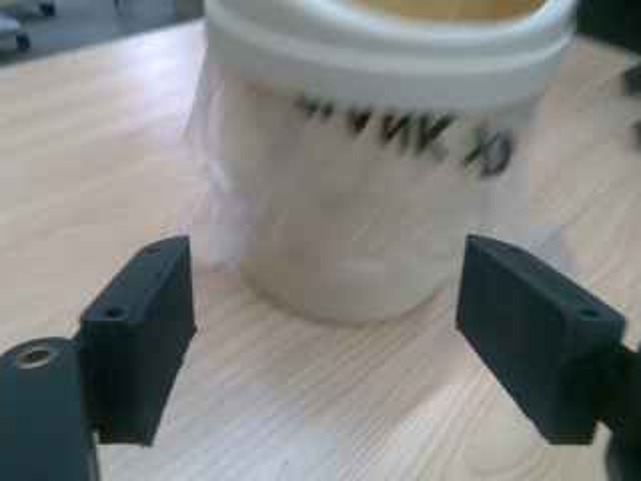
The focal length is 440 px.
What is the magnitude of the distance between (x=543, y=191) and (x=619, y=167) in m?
0.081

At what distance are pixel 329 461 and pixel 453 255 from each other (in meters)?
0.099

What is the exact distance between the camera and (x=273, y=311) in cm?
22.6

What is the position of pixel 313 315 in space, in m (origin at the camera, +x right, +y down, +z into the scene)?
(-0.004, 0.038, 0.221)

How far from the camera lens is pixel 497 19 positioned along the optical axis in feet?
0.633

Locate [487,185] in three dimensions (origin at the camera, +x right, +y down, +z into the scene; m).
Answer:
(0.058, -0.019, 0.158)

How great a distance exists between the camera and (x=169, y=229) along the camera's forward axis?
25.9 cm

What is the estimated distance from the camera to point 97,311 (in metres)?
0.068

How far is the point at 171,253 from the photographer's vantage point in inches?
3.50

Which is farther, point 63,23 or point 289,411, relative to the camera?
point 63,23

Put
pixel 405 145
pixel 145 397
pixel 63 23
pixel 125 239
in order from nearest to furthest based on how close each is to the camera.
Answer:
pixel 145 397 < pixel 405 145 < pixel 125 239 < pixel 63 23

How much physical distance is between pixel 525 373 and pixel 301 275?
127mm

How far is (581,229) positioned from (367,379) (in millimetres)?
187

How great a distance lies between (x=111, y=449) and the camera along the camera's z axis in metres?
0.174

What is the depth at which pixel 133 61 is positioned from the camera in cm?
40.1

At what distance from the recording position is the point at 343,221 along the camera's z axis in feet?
0.525

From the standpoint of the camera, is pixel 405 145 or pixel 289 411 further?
pixel 289 411

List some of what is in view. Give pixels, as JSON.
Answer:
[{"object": "clear bag", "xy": [257, 189]}]
